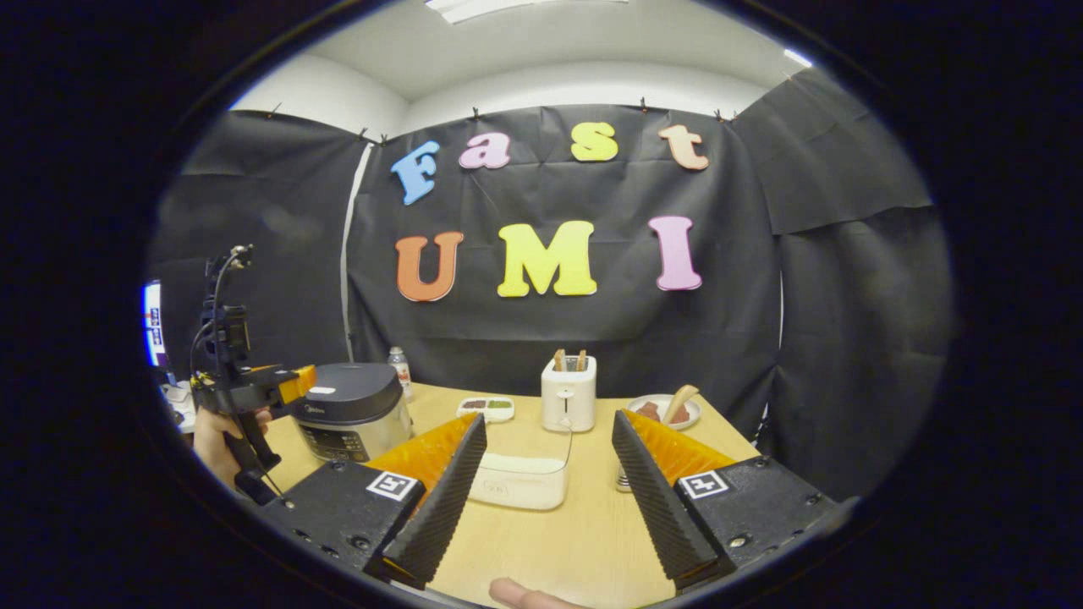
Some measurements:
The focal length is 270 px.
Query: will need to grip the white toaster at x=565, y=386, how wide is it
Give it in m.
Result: approx. 0.12 m
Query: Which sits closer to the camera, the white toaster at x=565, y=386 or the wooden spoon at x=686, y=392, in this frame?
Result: the wooden spoon
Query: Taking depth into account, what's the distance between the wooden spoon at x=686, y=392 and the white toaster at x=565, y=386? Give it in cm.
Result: approx. 27 cm
